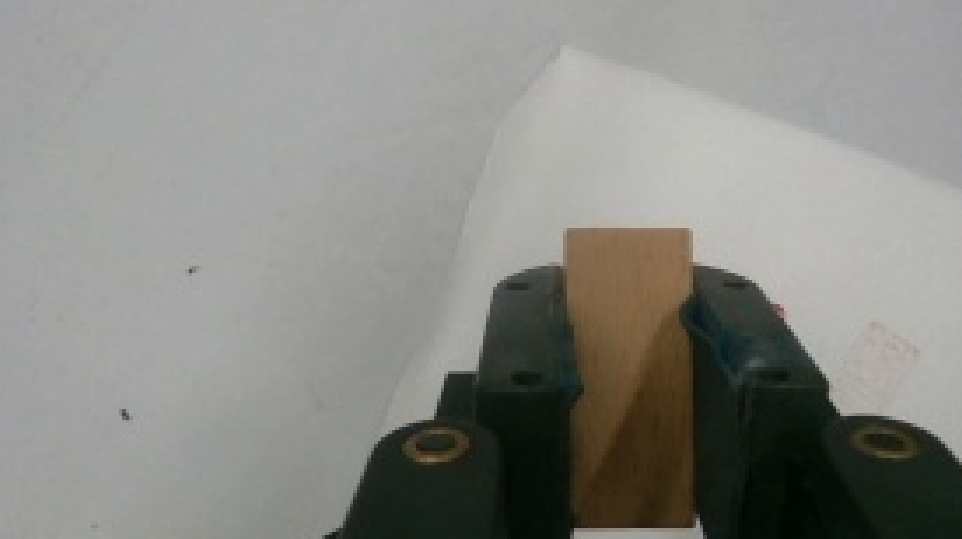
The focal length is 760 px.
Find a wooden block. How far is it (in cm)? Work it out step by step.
Location: (634, 372)
Opposite edges: (627, 228), (631, 525)
Size in pixels = sqrt((631 - 627)**2 + (525 - 228)**2) = 297 px
Actual size ~ 4.0 cm
Distance from the camera = focal length * actual size / size in pixels = 760 * 4.0 / 297 = 10.2 cm
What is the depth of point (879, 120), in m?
0.176
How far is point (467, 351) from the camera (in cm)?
16.8
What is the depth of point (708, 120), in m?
0.177
